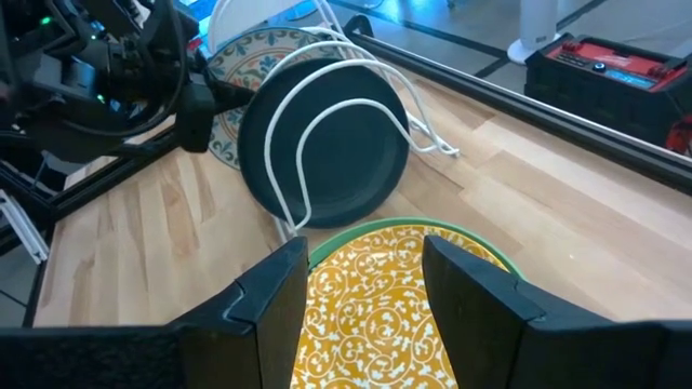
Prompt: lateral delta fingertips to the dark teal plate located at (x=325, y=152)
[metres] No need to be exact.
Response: Roughly 0.03 metres left.

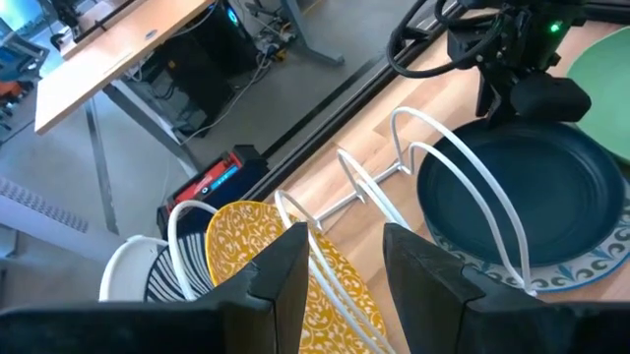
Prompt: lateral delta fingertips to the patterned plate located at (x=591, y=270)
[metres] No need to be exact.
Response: Roughly 0.24 metres right.

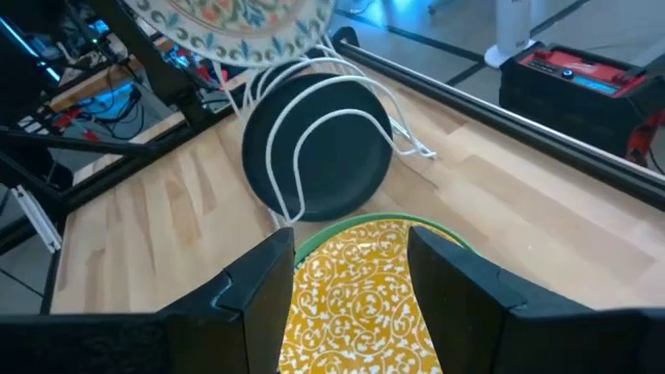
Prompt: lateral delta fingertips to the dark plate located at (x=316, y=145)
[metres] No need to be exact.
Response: Roughly 0.03 metres left.

